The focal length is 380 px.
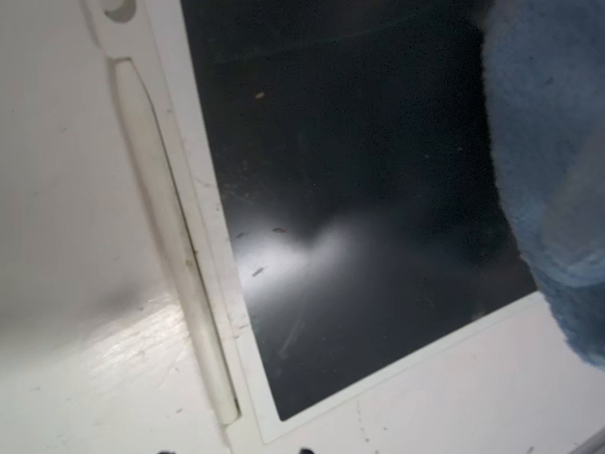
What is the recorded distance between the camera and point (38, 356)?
10.3 cm

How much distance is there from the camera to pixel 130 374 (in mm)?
118

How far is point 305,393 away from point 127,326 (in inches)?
3.08

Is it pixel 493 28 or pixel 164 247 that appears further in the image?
pixel 493 28

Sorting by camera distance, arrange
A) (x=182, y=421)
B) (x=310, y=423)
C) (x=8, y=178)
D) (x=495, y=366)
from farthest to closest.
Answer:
(x=495, y=366), (x=310, y=423), (x=182, y=421), (x=8, y=178)

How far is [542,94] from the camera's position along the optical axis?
13.2cm

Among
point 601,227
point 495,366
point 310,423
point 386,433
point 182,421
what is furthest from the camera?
point 495,366

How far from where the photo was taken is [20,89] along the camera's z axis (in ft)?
0.282

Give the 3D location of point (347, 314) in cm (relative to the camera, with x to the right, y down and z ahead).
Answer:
(1.6, 3.3, 15.4)

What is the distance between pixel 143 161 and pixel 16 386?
0.250 feet

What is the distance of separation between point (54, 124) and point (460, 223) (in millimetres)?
149

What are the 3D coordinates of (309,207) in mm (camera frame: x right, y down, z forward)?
(1, -6, 133)

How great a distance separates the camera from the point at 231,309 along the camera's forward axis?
0.129m

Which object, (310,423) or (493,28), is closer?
(493,28)

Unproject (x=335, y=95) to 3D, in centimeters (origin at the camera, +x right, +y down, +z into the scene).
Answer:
(0.9, -3.8, 12.6)

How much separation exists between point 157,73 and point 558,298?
0.455 feet

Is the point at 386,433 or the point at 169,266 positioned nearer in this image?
the point at 169,266

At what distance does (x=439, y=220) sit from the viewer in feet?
0.530

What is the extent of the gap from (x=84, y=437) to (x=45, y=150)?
90mm

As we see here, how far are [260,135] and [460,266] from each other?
106mm

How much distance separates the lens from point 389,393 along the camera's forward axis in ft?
0.587

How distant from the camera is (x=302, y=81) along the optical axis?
0.394 feet

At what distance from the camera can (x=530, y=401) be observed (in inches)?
9.18
